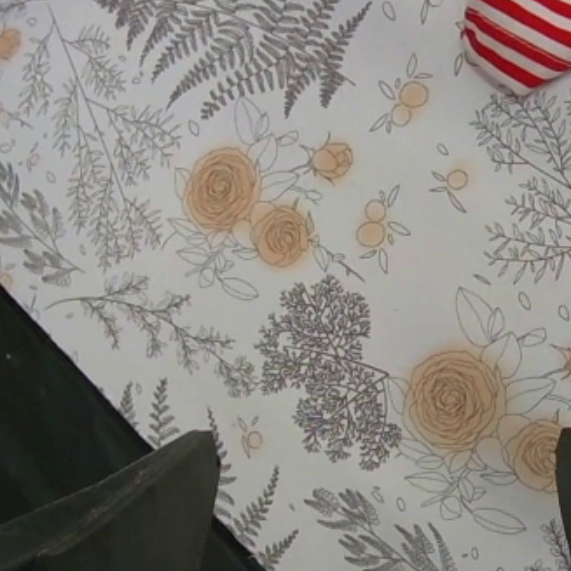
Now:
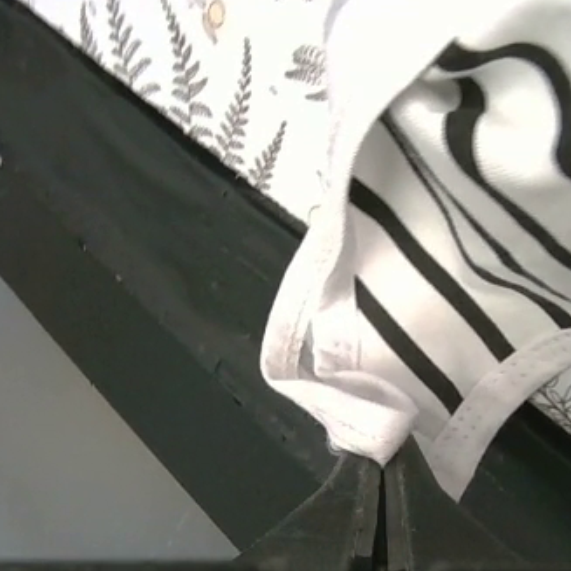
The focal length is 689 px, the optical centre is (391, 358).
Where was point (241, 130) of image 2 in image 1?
[258, 523]
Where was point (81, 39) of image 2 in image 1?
[119, 404]
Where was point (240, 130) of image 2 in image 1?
[257, 522]
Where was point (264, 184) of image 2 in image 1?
[270, 566]
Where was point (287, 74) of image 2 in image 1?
[305, 499]
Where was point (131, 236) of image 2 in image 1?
hidden
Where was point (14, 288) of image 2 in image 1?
out of view
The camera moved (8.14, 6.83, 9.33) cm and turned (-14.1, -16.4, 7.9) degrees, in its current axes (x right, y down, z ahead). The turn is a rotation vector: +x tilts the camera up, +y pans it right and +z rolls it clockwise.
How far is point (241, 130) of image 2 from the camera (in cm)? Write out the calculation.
In image 1: (258, 523)
Lens distortion: small
Corrected for the turn = (258, 523) rotated by (14.1, 16.4, -7.9) degrees = (470, 352)
Disparity in x = 470 - 241 = 229 px
Pixels from centre = 470 - 391 = 79 px
Depth = (focal length · move right - pixels from centre · move ahead) / disparity = (689 · 8.14 - 79 · 9.33) / 229 = (5608.46 - 737.07) / 229 = 4871.39 / 229 = 21.3 cm
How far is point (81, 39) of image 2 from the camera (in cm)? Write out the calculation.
In image 1: (119, 404)
Lens distortion: small
Corrected for the turn = (119, 404) rotated by (14.1, 16.4, -7.9) degrees = (325, 257)
Disparity in x = 325 - 81 = 244 px
Pixels from centre = 325 - 391 = -66 px
Depth = (focal length · move right - pixels from centre · move ahead) / disparity = (689 · 8.14 - (-66) · 9.33) / 244 = (5608.46 - (-615.78)) / 244 = 6224.24 / 244 = 25.5 cm
